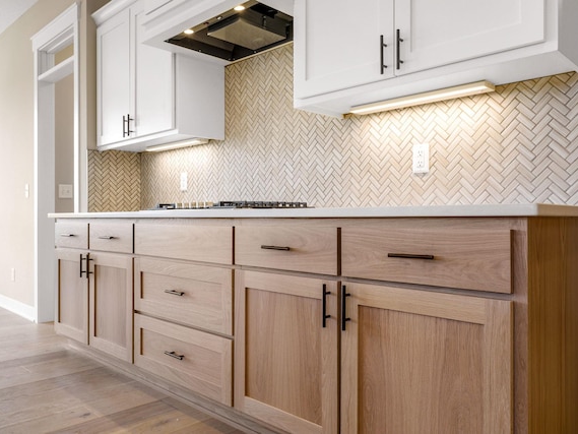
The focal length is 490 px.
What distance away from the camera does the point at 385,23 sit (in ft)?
5.67

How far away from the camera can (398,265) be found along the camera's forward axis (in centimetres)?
138

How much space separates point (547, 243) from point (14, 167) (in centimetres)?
470

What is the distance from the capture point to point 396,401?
139cm

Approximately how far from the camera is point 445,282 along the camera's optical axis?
1.27m

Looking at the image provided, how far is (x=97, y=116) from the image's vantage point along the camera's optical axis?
350 cm

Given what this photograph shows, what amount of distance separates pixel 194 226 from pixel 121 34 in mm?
1820

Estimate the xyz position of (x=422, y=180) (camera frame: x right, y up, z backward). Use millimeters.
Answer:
(543, 149, -1997)

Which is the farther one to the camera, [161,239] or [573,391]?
[161,239]

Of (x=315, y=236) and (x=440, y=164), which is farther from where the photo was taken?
(x=440, y=164)

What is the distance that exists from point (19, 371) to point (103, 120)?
168 centimetres

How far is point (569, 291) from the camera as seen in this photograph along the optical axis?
1383mm

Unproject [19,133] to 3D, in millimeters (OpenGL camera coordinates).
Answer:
(-2448, 758, -4526)

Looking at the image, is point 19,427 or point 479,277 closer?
point 479,277

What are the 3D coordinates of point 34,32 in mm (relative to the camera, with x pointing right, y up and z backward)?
(-2203, 1598, -4298)

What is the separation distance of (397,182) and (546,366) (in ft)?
3.31

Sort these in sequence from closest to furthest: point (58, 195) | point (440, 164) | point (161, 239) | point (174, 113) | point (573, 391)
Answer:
point (573, 391)
point (440, 164)
point (161, 239)
point (174, 113)
point (58, 195)

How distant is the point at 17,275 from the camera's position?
179 inches

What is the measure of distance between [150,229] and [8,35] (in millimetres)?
3675

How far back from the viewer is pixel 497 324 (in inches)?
46.5

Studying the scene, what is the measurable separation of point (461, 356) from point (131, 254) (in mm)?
1757

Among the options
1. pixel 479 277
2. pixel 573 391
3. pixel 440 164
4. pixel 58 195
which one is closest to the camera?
pixel 479 277

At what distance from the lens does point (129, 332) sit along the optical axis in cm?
248
